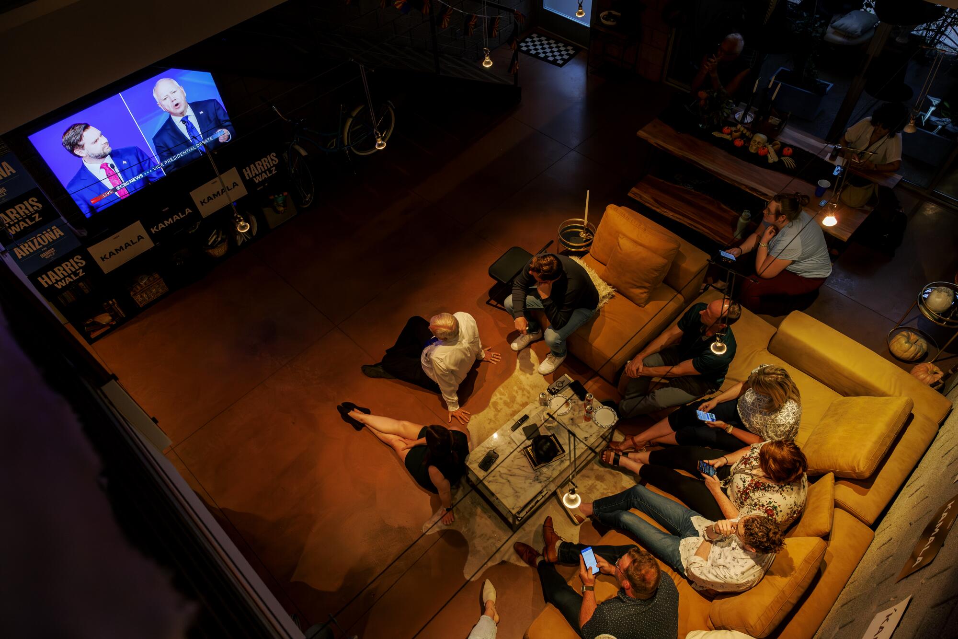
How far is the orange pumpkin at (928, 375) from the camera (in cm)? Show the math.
Edges: (914, 366), (941, 382)
Actual span ≈ 23.4 cm
Span in the image = sqrt((941 - 914)^2 + (382 - 366)^2) = 31 px
Focal length ≈ 580 px
Depth = focal length * actual span / span in the image = 580 * 23.4 / 31 = 437.8 cm
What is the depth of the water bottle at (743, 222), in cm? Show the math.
Edges: (749, 210), (735, 238)
Actual span ≈ 28.9 cm
Span in the image = sqrt((749 - 735)^2 + (238 - 210)^2) = 31 px
Depth = focal length * actual span / span in the image = 580 * 28.9 / 31 = 540.7 cm
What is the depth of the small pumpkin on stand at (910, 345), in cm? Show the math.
Edges: (888, 345), (928, 345)
Actual span ≈ 33.5 cm
Span in the image = 928 - 888 = 40 px
Depth = focal length * actual span / span in the image = 580 * 33.5 / 40 = 485.8 cm
